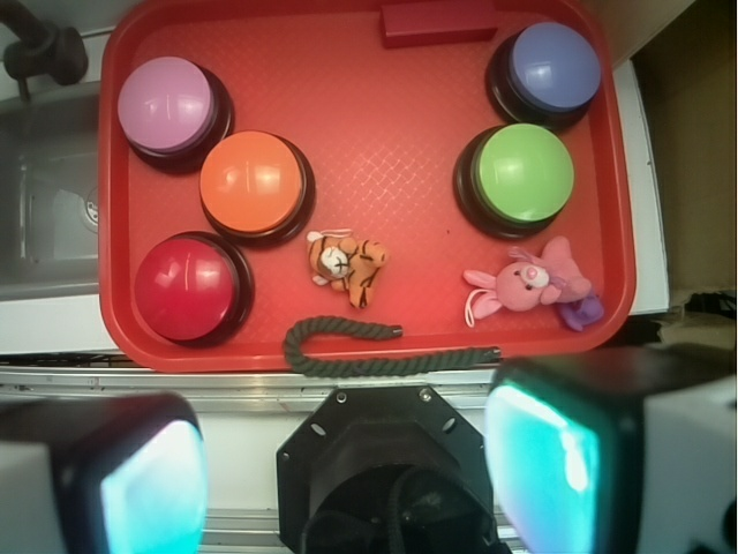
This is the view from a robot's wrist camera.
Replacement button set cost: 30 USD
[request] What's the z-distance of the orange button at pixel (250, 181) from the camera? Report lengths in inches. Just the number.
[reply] 10.2
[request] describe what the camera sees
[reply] A gripper is looking down at a red tray holding coloured push buttons, two small plush toys, a short dark rope and a red block, with a sink off to the left.
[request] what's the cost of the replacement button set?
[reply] 30 USD
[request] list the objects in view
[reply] Five round buttons, a plush tiger, a pink plush toy, a dark rope, a red block, a red tray, a sink and the gripper.
